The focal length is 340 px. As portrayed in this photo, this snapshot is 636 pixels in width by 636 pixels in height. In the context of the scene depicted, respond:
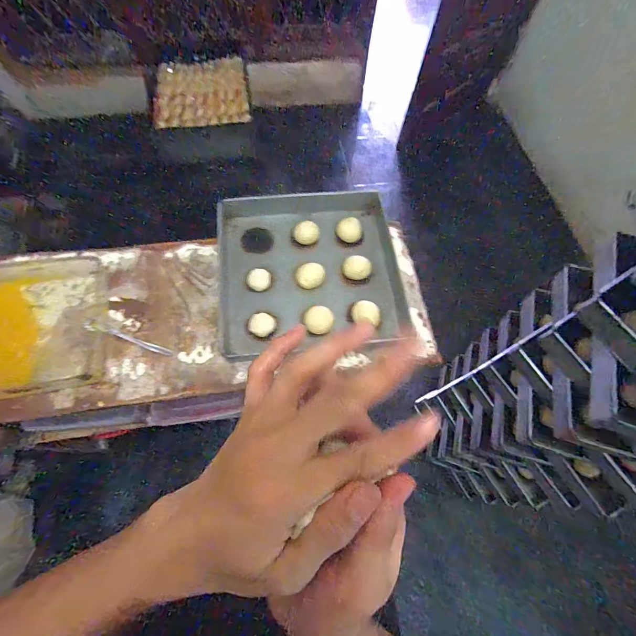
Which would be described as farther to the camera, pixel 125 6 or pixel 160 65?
pixel 160 65

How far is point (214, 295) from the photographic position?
828mm

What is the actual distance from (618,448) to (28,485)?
125.6cm

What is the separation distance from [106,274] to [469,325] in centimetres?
113.5

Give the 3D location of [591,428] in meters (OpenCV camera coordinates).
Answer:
(0.546, 0.222, 0.682)

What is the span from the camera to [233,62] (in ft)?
5.915

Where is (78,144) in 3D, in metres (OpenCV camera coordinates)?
(-0.793, -0.576, 1.130)

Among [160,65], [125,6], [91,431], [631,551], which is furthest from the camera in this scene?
[160,65]

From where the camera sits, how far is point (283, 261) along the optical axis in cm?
87.1

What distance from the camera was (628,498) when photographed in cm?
67.8

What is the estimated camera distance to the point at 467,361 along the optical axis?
125.1 centimetres

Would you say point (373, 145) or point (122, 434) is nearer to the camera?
point (122, 434)

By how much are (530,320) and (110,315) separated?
3.407 feet

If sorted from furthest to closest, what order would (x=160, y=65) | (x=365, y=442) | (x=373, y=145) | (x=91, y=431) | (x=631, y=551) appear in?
(x=373, y=145)
(x=160, y=65)
(x=91, y=431)
(x=631, y=551)
(x=365, y=442)

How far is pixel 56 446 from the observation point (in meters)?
0.821

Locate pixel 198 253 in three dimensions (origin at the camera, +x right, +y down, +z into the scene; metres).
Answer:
(-0.312, -0.167, 0.887)

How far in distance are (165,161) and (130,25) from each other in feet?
2.082

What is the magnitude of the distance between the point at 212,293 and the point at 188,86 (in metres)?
1.437

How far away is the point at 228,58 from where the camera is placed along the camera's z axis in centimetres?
180.1

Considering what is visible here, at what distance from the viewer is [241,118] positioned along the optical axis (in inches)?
64.33

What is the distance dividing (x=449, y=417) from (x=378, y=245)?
2.213ft

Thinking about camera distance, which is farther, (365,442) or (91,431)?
(91,431)

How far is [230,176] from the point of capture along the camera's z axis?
1754 millimetres
